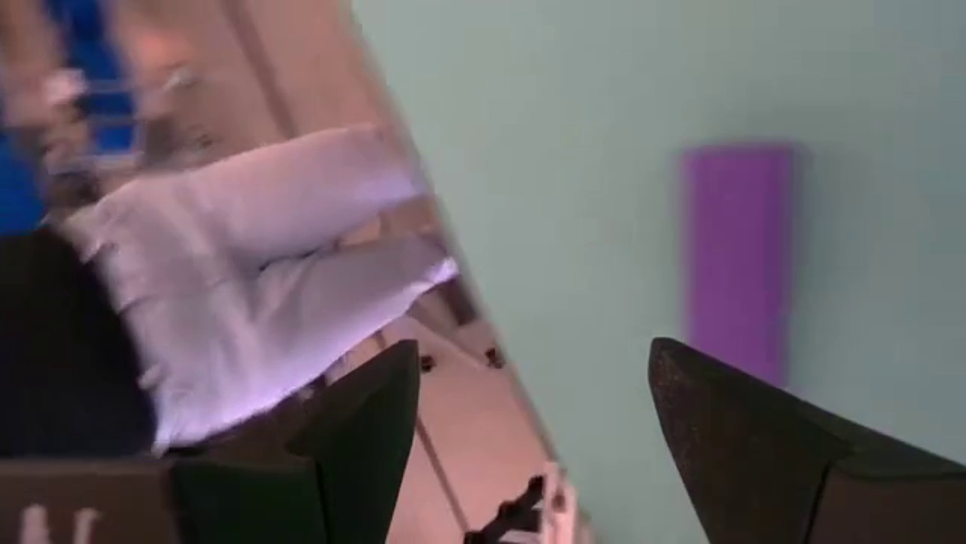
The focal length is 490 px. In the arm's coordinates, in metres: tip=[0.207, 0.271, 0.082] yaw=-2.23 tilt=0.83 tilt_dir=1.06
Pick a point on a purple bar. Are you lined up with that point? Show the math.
Purple bar: pixel (741, 259)
Where the gripper would land, going straight down: (692, 262)
Offset right in the image ≈ 0.018 m
Offset up in the image ≈ 0.010 m
Image right, in the arm's axes = (cos(yaw), sin(yaw)) = (cos(-2.23), sin(-2.23)) = (-0.612, -0.790)
Image up, in the arm's axes = (-sin(yaw), cos(yaw)) = (0.790, -0.612)
Move = offset right * image right + offset up * image up = 0.018 * (-0.612, -0.790) + 0.010 * (0.790, -0.612) = (-0.003, -0.020) m
Target = tip + move = (0.207, 0.271) + (-0.003, -0.020) = (0.204, 0.251) m
Length of the move = sqrt((-0.003)^2 + (-0.020)^2) = 0.02022 m
Lined up (within 0.02 m)? 0.02022 >= 0.02, so no
